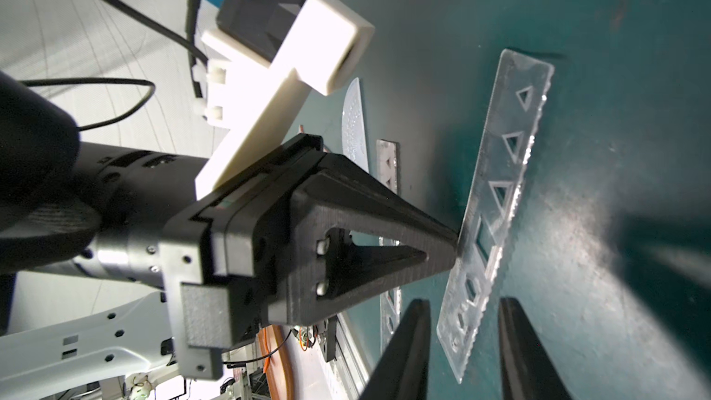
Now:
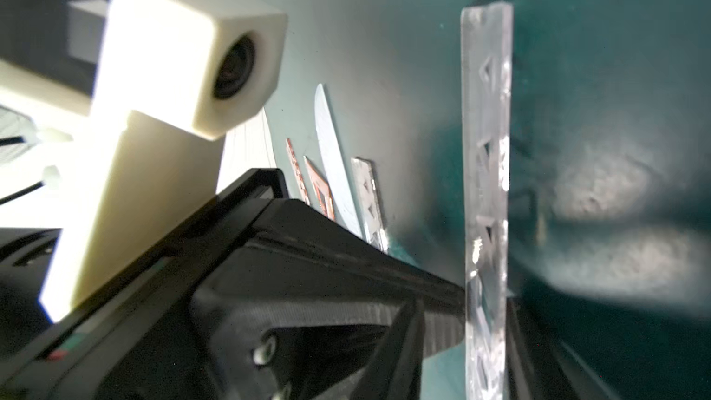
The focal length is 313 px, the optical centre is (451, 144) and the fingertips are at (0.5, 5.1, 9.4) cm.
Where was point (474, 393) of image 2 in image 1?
[458, 302]
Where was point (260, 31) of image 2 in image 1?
[362, 36]
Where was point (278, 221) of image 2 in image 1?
[335, 165]
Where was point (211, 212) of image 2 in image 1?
[281, 154]
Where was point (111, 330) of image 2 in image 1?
[246, 202]
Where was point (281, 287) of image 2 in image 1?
[344, 201]
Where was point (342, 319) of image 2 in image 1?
[378, 231]
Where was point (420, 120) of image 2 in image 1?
[441, 121]
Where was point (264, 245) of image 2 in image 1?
[329, 176]
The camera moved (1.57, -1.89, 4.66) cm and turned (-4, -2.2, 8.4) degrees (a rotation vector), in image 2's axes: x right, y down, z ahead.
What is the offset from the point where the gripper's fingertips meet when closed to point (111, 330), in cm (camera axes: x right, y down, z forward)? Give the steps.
Same point in image 1: (246, 202)
Lens distortion: small
Without the rotation = (246, 202) rotated by (4, 2.2, -8.4) degrees = (274, 206)
Shift in x = 274 − 111 = 163 px
Pixels from centre = 274 − 451 = -177 px
Depth = (focal length × move right − pixels from centre × move ahead) / shift = (313 × 1.57 − (-177) × 4.66) / 163 = (491.41 − (-824.82)) / 163 = 1316.23 / 163 = 8.1 cm
Right of the camera ≈ -8.9 cm
Down from the camera ≈ 4.5 cm
Offset = (right, down, depth) − fingertips = (-8.9, 4.5, 8.1) − (0.5, 5.1, 9.4) = (-9.4, -0.6, -1.3) cm
Between the fingers? no
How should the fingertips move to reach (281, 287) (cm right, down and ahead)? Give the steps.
Same point in image 1: (344, 201)
Lens distortion: small
Without the rotation = (344, 201) rotated by (4, 2.2, -8.4) degrees = (366, 192)
Shift in y = 192 − 287 = -95 px
Pixels from centre = 192 − 144 = 48 px
Depth = (focal length × move down − pixels from centre × move ahead) / shift = (313 × (-1.89) − 48 × 4.66) / (-95) = (-591.57 − 223.68) / (-95) = -815.25 / (-95) = 8.6 cm
Right of the camera ≈ -4.7 cm
Down from the camera ≈ 3.7 cm
Offset = (right, down, depth) − fingertips = (-4.7, 3.7, 8.6) − (0.5, 5.1, 9.4) = (-5.2, -1.4, -0.8) cm
Between the fingers? no
